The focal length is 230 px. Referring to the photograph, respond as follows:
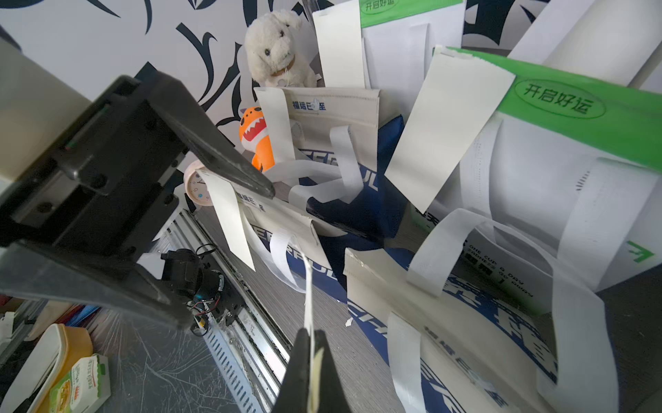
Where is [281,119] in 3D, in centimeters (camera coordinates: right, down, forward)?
(-5.2, -11.6, 32.3)

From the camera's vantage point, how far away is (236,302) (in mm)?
511

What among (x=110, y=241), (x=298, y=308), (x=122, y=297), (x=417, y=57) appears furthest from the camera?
(x=298, y=308)

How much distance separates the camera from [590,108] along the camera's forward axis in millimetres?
143

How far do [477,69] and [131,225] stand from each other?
278 millimetres

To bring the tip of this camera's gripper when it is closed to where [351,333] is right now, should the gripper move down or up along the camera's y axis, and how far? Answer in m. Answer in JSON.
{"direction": "down", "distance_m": 0.147}

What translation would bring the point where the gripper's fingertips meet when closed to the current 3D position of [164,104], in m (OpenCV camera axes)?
(-0.087, -0.105, 0.035)

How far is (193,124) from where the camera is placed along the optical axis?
13.1 cm

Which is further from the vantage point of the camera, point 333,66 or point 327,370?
point 333,66

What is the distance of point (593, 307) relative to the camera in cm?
16.0

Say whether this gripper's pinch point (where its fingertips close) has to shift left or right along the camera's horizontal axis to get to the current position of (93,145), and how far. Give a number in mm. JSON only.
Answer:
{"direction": "left", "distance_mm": 117}

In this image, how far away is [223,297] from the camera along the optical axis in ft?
1.74

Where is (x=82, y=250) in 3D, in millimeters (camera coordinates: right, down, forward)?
(-141, 24, 139)

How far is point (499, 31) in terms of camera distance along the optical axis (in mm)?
485

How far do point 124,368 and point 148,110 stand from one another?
722 mm

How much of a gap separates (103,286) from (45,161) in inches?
2.80

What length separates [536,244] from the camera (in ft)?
0.62

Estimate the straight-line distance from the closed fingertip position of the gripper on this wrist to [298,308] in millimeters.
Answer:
383

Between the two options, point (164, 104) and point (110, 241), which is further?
point (110, 241)

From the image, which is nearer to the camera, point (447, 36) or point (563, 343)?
point (563, 343)

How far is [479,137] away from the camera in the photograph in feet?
0.63

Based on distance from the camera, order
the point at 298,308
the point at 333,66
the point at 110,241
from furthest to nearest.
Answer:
1. the point at 298,308
2. the point at 333,66
3. the point at 110,241

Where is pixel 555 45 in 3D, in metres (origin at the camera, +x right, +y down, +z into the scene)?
(0.181, -0.116, 0.177)

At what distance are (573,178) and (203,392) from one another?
2.035 feet

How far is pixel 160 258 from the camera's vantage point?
443mm

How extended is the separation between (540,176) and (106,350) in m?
0.95

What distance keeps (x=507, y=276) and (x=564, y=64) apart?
21.0 cm
